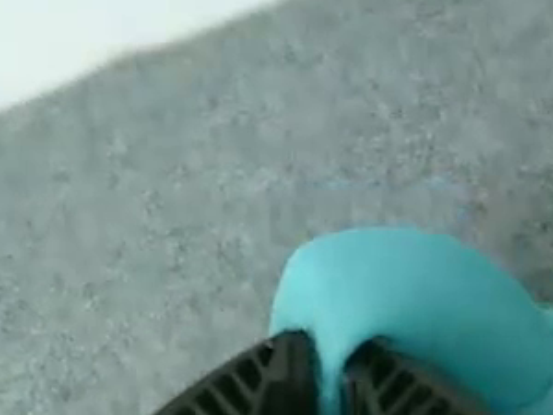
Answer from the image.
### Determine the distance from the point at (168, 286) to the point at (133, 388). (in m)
Just about 0.053 m.

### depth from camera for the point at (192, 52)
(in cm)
50.1 cm from the camera.

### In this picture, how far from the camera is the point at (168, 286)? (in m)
Around 0.434 m.

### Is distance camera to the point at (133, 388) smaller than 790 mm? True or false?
true

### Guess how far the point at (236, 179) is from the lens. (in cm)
45.1 cm, roughly.

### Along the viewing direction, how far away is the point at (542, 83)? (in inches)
Depth: 16.5 in.

